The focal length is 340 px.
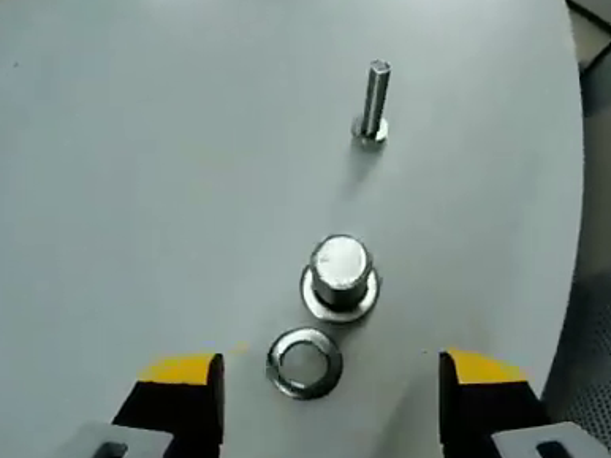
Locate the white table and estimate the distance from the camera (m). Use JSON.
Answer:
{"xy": [114, 108], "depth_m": 0.217}

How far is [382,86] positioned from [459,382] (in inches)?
4.91

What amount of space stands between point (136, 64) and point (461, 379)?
0.983ft

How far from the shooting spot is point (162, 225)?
184 millimetres

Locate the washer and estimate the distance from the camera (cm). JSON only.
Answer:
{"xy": [304, 363], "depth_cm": 15.6}

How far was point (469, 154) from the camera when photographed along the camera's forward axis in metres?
0.18

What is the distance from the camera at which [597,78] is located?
0.19 m

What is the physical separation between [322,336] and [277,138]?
0.12 metres

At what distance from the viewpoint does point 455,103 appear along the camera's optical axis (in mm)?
195

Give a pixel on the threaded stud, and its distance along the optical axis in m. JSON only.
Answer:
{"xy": [374, 105], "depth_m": 0.154}

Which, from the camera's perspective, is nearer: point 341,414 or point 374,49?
point 341,414

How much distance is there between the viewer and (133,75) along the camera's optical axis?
22.7cm

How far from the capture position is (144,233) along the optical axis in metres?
0.18

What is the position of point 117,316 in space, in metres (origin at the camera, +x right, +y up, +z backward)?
(-0.109, -0.052, -0.169)

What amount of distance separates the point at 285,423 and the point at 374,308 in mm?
74

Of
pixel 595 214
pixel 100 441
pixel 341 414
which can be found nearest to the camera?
pixel 100 441

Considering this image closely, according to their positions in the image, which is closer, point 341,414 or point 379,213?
point 341,414

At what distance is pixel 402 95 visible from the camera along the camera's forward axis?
199 mm

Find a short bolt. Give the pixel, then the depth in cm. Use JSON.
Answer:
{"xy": [341, 273], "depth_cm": 10.0}

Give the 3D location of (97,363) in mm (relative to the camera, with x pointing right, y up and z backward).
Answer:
(-125, -82, -161)

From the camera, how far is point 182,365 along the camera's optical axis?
0.316ft
